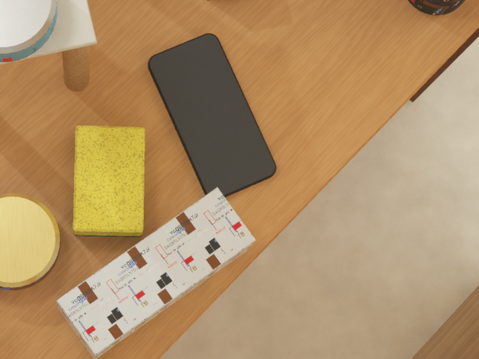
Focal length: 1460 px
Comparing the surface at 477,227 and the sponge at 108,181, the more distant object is the surface at 477,227.
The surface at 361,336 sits 2.21 m from the camera.
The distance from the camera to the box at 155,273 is 1.26 m.
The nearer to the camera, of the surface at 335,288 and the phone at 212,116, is the phone at 212,116.
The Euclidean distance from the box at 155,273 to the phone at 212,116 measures 0.18 m.
